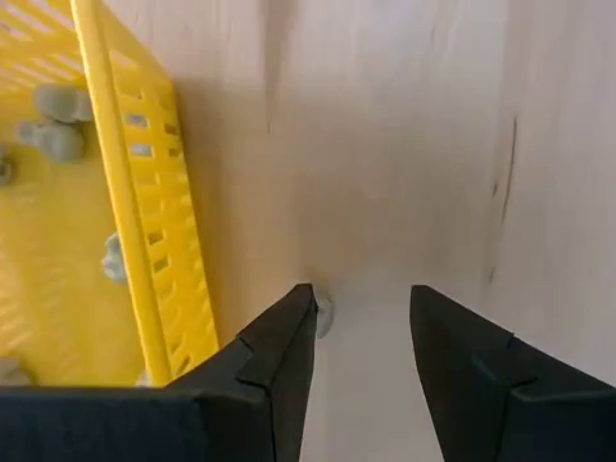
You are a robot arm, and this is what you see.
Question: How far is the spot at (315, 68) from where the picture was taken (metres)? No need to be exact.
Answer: Close to 0.13 metres.

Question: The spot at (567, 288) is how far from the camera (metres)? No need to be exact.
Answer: Looks like 0.13 metres.

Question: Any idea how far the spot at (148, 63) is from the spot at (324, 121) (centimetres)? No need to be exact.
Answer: Around 5 centimetres.

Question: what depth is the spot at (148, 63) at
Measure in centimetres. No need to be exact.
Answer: About 11 centimetres.

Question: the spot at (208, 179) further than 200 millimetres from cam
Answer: no

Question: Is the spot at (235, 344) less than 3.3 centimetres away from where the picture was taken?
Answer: no

